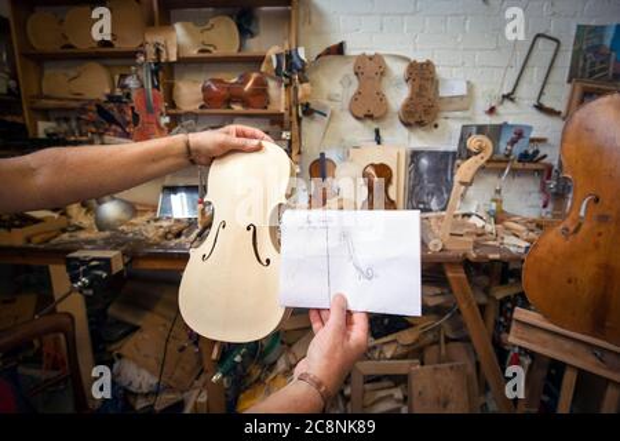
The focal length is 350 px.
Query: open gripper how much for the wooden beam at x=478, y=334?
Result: From the image, the width of the wooden beam at x=478, y=334 is estimated at 0.08 metres.
